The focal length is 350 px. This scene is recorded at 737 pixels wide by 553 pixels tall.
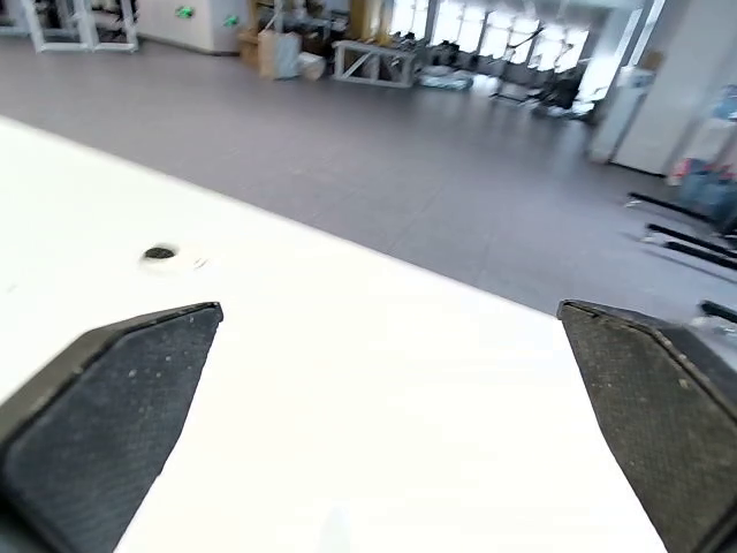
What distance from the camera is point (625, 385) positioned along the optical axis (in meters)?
0.073

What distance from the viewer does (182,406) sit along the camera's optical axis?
0.265 ft

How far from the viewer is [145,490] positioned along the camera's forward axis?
69 millimetres

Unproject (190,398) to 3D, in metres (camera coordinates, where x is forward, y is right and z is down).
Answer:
(0.084, -0.046, 0.025)

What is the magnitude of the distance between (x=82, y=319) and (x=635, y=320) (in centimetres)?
34.6

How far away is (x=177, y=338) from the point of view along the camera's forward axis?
0.261 feet

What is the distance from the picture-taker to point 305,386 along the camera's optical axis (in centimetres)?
26.2

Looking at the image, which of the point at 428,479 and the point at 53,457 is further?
the point at 428,479

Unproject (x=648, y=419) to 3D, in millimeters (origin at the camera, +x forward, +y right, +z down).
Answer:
(67, 51, 24)

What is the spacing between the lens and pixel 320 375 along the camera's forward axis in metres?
0.273

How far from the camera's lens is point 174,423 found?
7.8 cm

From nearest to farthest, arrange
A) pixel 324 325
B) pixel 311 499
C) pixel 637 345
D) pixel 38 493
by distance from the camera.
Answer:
1. pixel 38 493
2. pixel 637 345
3. pixel 311 499
4. pixel 324 325

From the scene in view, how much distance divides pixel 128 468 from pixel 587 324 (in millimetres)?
103

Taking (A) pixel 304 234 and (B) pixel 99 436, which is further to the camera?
(A) pixel 304 234

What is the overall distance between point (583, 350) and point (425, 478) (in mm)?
174

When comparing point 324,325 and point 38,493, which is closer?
point 38,493

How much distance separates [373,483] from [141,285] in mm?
261

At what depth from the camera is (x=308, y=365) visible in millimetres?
277

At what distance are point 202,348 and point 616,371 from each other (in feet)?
0.319

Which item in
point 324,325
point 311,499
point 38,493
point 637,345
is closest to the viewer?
point 38,493

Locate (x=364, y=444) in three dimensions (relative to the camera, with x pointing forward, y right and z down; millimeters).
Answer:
(236, -12, 102)

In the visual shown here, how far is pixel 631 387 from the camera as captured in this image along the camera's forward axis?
7.2 centimetres

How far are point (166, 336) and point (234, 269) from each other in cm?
29.6
